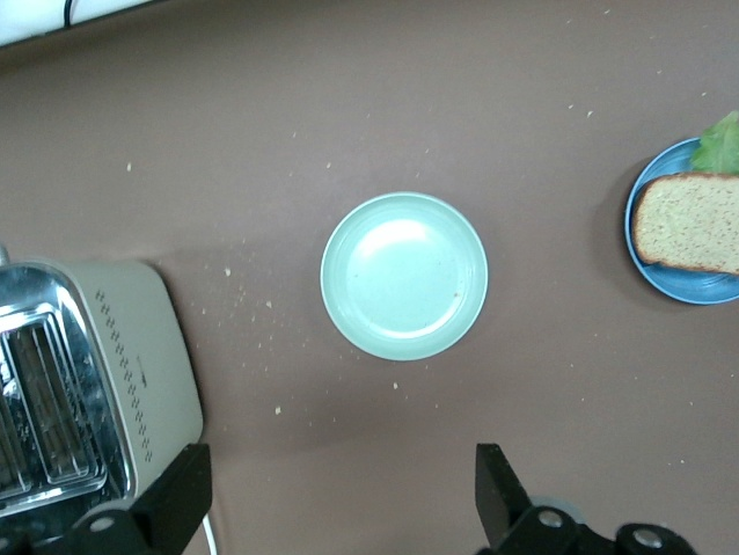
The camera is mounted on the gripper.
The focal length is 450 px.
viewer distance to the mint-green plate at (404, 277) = 21.7 inches
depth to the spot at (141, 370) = 17.4 inches
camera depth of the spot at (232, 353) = 22.2 inches
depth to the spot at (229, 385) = 22.2 inches
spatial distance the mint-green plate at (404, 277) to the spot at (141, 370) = 12.0 inches
